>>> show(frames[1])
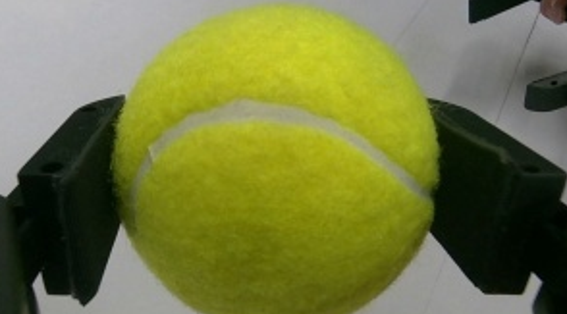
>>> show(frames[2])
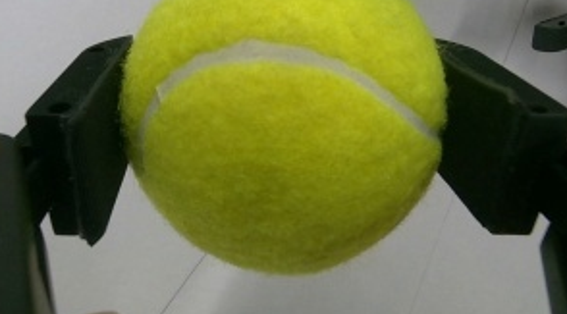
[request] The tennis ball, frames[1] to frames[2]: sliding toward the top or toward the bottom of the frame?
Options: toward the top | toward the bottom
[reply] toward the top
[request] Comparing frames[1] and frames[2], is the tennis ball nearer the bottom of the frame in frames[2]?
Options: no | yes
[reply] no
